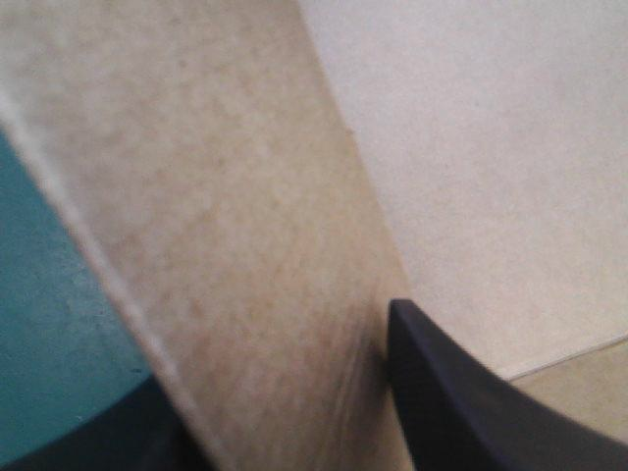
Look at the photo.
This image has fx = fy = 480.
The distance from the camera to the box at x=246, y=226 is 8 cm.
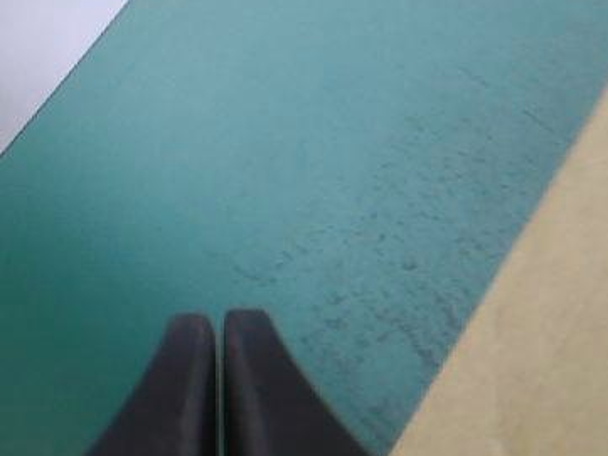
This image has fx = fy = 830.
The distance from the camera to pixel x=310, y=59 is 60 cm.
